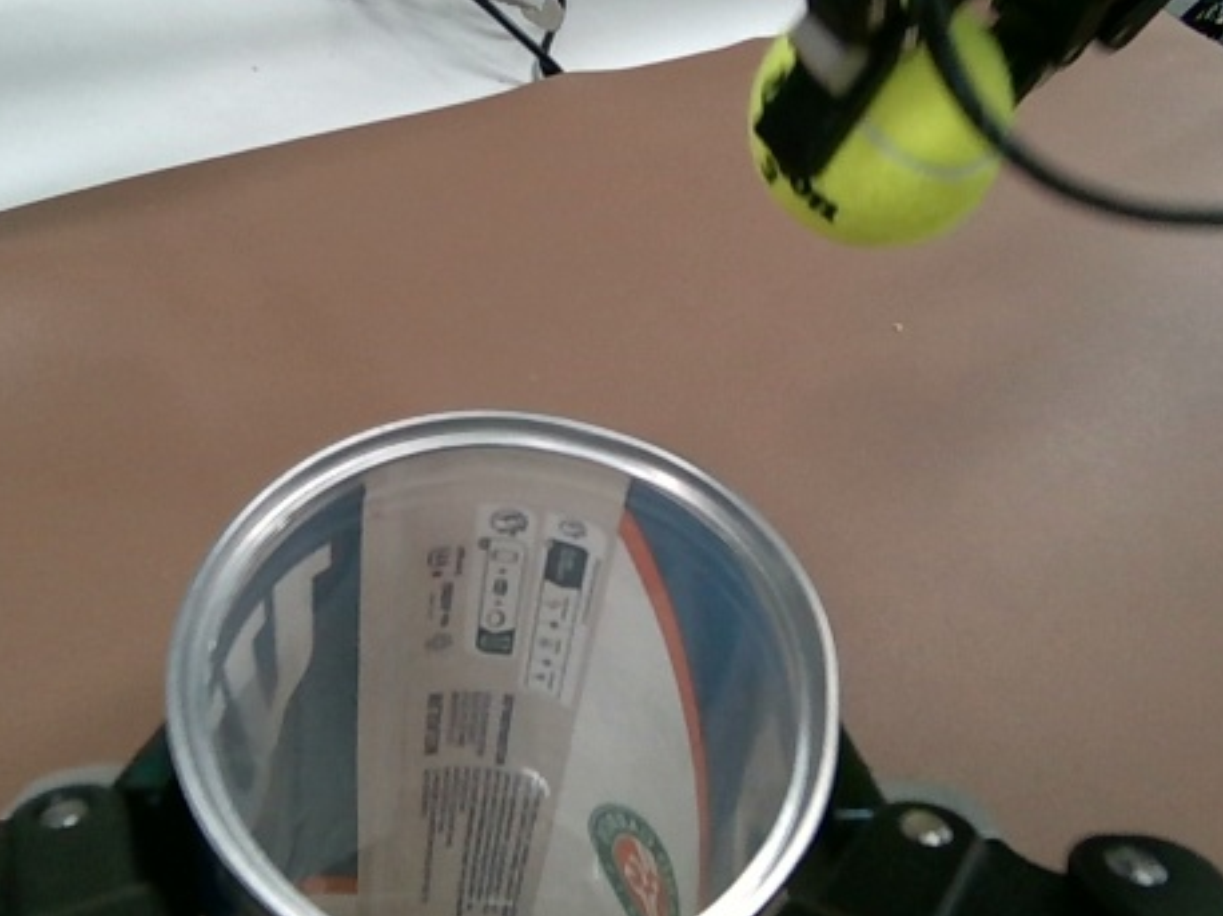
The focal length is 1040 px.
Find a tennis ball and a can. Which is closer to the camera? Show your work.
Tennis ball: at (906, 177), depth ≈ 26.7 cm
Can: at (503, 674), depth ≈ 17.2 cm
Compare the depths: 17.2 < 26.7
Closer: can
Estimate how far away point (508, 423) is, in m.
0.16
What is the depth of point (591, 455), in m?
0.16
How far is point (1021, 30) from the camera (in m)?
0.27
